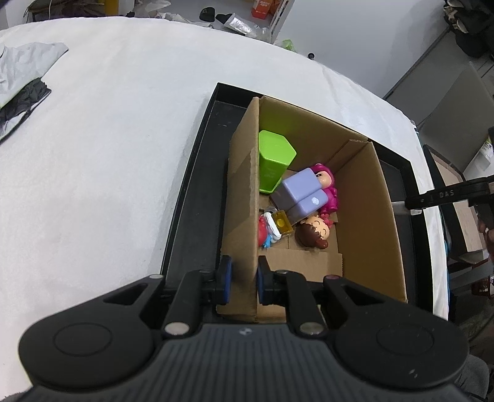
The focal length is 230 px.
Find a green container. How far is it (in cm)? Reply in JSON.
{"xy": [273, 164], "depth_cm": 21.8}
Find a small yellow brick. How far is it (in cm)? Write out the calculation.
Position in the image: (282, 224)
Endpoints: (277, 211), (288, 234)
Size in pixels = sqrt((288 - 277)**2 + (234 - 211)**2) = 25 px
Real size ~ 2.6 cm
Depth = focal length * real size / size in pixels = 230 * 2.6 / 25 = 23.9 cm
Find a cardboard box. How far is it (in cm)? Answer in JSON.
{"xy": [244, 198], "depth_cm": 16.8}
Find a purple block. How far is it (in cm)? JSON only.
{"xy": [301, 193], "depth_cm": 22.4}
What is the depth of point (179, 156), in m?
0.270
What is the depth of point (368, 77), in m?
1.270
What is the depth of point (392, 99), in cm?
129.7
